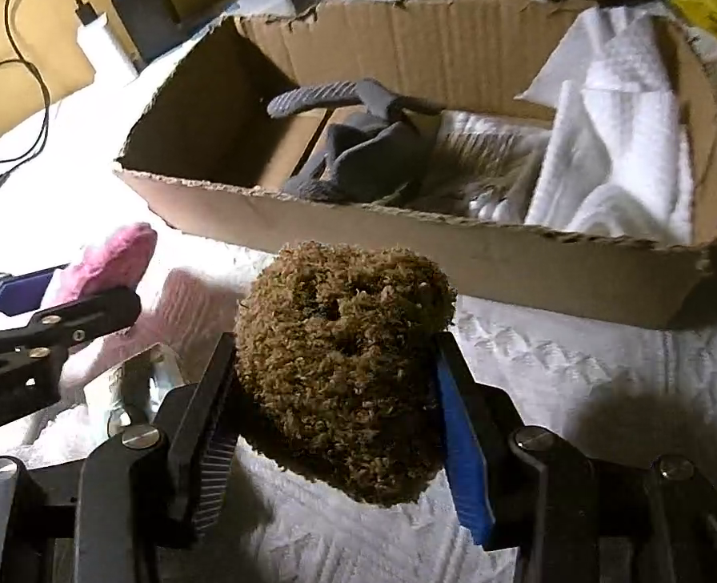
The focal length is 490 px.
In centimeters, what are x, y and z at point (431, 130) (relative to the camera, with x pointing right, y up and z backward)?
(3.4, 7.3, -21.5)

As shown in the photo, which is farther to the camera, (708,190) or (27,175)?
(27,175)

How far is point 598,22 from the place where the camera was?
0.586ft

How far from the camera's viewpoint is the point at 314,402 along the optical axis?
10.4cm

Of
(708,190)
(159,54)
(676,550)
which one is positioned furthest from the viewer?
(159,54)

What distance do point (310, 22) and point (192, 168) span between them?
0.108 metres

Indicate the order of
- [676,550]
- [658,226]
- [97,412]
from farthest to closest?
[97,412] → [658,226] → [676,550]

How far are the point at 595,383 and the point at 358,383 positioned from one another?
0.377ft

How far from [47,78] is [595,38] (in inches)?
17.93

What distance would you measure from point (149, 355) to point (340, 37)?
0.193 m

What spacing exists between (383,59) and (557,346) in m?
0.175

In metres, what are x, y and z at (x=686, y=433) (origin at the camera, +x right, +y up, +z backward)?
(0.122, -0.058, -0.150)

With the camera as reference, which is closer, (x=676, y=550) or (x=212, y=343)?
(x=676, y=550)

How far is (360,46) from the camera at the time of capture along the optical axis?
24.7 cm

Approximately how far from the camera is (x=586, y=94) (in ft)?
0.632

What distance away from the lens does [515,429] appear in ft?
0.284

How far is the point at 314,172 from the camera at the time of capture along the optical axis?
0.203 meters

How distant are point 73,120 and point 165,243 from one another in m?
0.229

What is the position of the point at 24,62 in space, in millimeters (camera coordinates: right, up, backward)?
(-299, 193, -330)

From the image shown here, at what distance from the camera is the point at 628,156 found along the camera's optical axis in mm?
179

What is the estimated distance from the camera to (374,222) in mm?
162

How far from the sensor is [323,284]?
0.386 ft

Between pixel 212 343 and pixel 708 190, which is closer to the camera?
pixel 708 190
